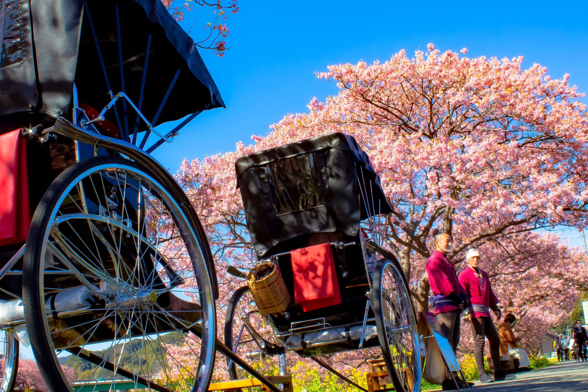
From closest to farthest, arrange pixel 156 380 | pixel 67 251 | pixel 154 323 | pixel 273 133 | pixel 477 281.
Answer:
pixel 67 251 < pixel 154 323 < pixel 156 380 < pixel 477 281 < pixel 273 133

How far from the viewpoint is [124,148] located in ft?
8.54

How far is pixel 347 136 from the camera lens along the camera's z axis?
5.75m

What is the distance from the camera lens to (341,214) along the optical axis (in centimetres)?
553

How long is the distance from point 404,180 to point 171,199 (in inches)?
516

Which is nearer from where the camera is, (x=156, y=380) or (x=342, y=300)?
(x=156, y=380)

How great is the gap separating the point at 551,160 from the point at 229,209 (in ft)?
28.8

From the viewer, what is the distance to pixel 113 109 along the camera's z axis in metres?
3.32

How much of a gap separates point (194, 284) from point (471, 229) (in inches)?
567

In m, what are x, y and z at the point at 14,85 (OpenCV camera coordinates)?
(-1.27, -0.50, 2.65)

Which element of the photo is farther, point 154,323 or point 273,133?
point 273,133

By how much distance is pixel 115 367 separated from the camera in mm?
2444

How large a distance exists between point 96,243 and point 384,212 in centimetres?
479

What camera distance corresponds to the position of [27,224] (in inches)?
90.6

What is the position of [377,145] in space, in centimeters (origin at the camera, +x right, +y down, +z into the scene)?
(223, -136, 1567)

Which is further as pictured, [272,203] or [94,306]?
[272,203]

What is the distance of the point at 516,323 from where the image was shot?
27.0 meters

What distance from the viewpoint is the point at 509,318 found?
46.3 feet

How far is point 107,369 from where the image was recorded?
288cm

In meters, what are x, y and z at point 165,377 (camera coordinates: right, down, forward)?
(-0.64, 0.90, 2.98)

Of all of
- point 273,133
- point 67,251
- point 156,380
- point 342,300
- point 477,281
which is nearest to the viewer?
point 67,251

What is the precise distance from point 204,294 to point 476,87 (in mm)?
14795

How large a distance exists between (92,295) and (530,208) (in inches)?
556
